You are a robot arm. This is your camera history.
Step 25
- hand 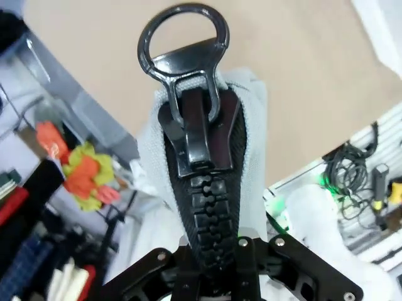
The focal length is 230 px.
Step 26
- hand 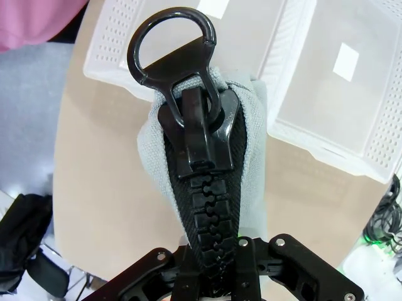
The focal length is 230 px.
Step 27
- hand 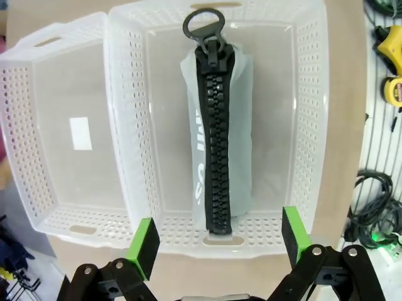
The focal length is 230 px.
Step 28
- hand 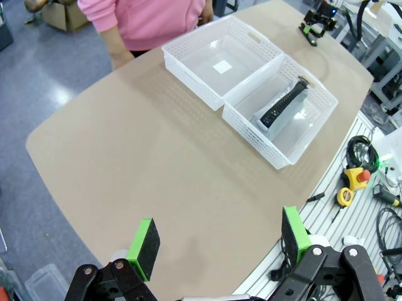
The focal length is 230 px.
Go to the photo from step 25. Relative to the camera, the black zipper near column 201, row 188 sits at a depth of eight centimetres.
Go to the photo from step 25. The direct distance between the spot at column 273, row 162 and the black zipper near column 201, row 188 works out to thirty-six centimetres.
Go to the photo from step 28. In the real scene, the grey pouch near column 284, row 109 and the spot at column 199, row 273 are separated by forty-one centimetres, point to point.
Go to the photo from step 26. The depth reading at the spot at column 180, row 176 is nine centimetres.
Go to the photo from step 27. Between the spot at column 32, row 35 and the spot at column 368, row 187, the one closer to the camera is the spot at column 32, row 35.
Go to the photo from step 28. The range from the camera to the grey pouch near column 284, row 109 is fifty centimetres.
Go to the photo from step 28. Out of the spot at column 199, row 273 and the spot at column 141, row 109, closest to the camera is the spot at column 199, row 273.
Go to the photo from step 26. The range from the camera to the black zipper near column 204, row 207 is nine centimetres.
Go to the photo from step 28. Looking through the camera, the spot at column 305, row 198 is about fifty-two centimetres away.
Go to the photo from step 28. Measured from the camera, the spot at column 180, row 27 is seventy-three centimetres away.
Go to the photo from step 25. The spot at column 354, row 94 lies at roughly thirty-two centimetres from the camera.
